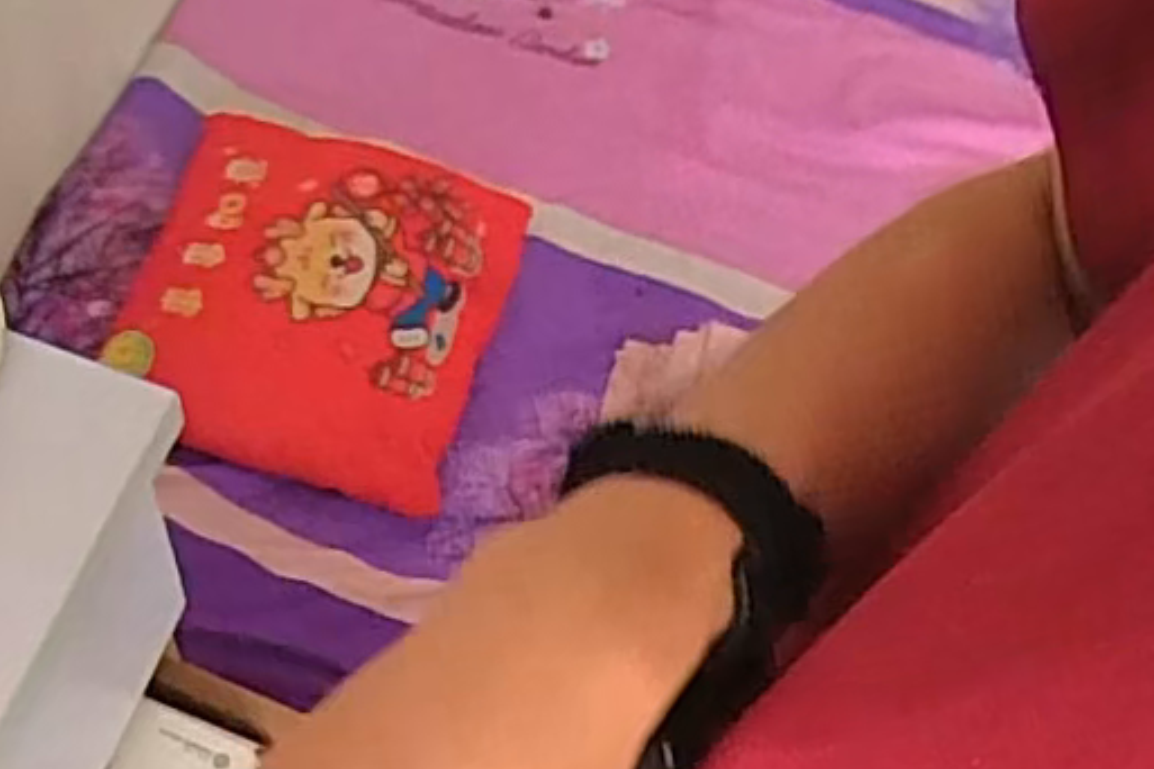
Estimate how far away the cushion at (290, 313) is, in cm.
109.5
